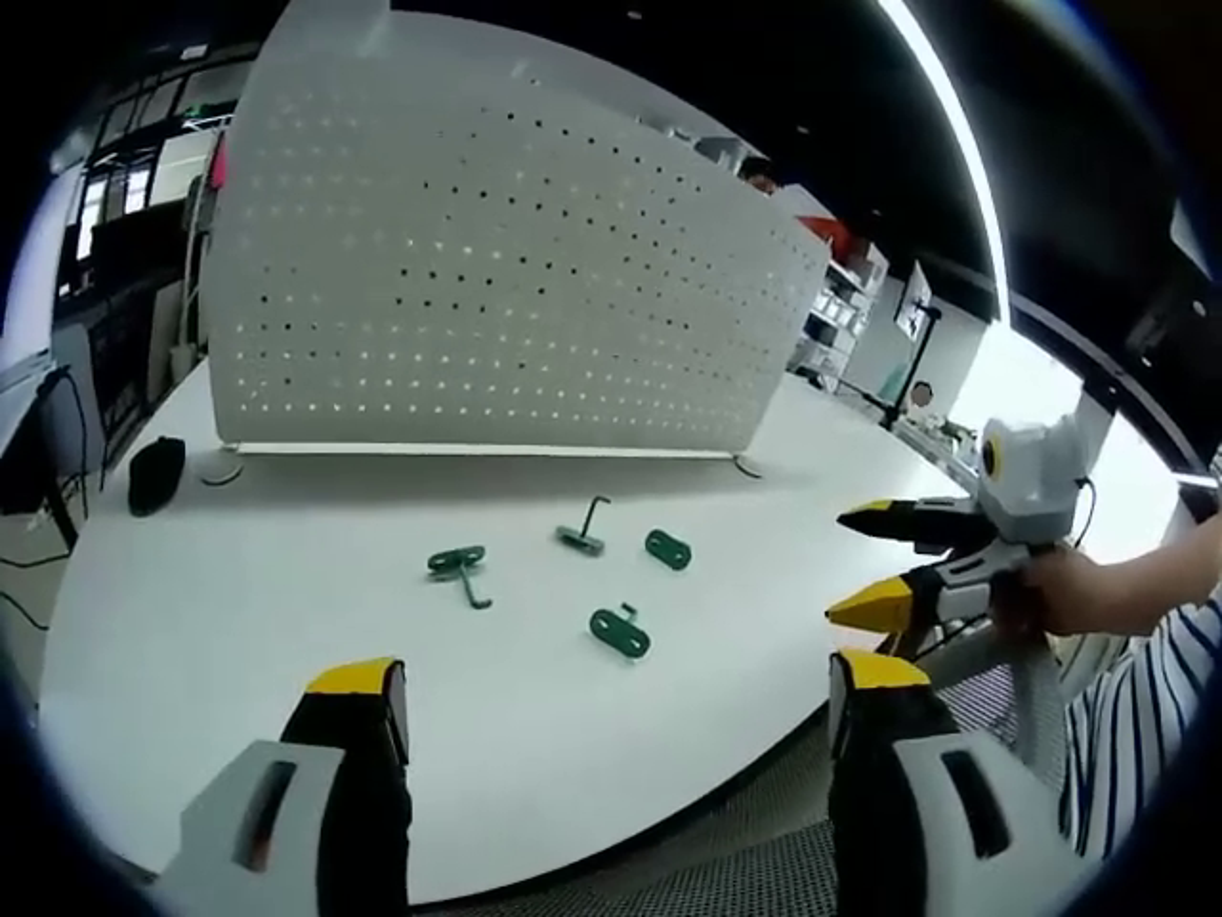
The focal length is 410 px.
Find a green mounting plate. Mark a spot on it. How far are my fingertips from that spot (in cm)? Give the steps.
Where the fingertips would meet: at (607, 627), depth ≈ 12.4 cm
Green mounting plate: at (663, 545), depth ≈ 35.9 cm
Ahead = object depth - fingertip depth = 35.9 - 12.4 = 23.5 cm
Right of the fingertips ≈ 4.6 cm
Down from the fingertips ≈ 1.6 cm
Straight-line distance = √(ahead² + right² + down²) = √(23.5² + 4.6² + 1.6²) = 24.0 cm
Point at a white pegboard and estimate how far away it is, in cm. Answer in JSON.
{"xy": [461, 256], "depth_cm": 29.5}
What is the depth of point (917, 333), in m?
1.749
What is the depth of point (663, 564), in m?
0.358
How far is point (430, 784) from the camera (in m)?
0.143
